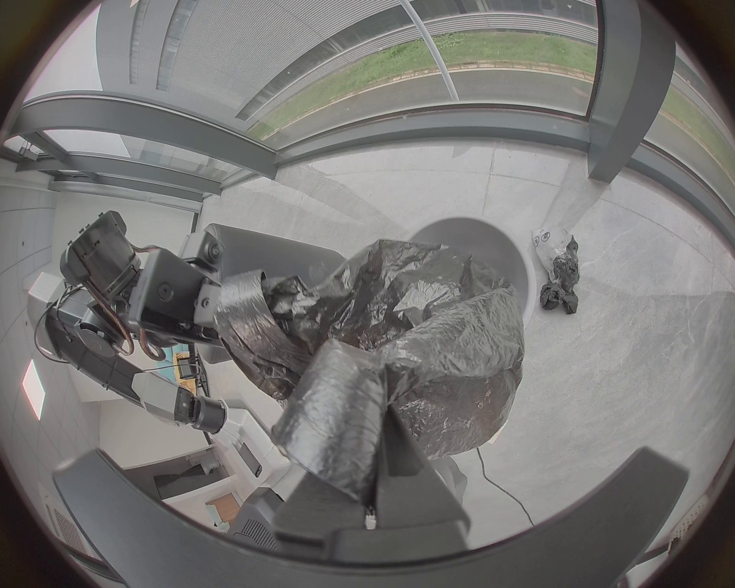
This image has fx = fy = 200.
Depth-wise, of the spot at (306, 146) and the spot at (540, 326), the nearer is the spot at (540, 326).
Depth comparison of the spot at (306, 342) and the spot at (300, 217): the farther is the spot at (300, 217).
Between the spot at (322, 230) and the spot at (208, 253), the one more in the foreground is the spot at (208, 253).
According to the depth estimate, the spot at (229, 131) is 28.3 inches from the camera.
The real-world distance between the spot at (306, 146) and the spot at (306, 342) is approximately 41.8 inches.
